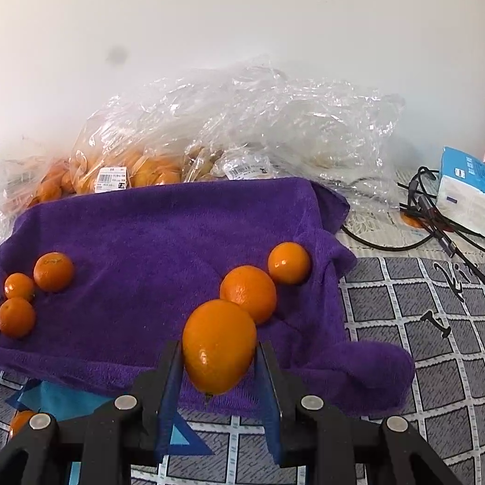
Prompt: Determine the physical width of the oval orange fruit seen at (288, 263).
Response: roughly 34 mm

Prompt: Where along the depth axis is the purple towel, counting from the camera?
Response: roughly 268 mm

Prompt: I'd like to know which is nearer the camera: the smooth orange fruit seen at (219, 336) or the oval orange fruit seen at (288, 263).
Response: the smooth orange fruit

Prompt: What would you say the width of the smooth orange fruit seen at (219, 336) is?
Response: roughly 29 mm

